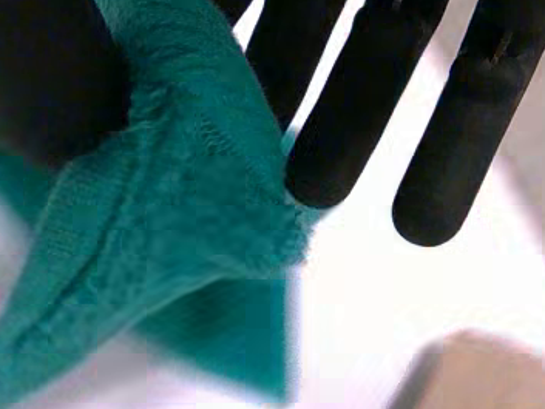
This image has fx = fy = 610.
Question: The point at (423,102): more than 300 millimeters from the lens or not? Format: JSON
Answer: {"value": true}

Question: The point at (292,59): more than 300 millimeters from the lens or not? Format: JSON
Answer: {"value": false}

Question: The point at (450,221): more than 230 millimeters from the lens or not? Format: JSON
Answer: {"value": false}

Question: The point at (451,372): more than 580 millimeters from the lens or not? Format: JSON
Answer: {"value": false}

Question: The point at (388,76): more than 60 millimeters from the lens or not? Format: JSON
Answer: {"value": true}

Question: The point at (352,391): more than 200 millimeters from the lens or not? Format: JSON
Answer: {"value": true}

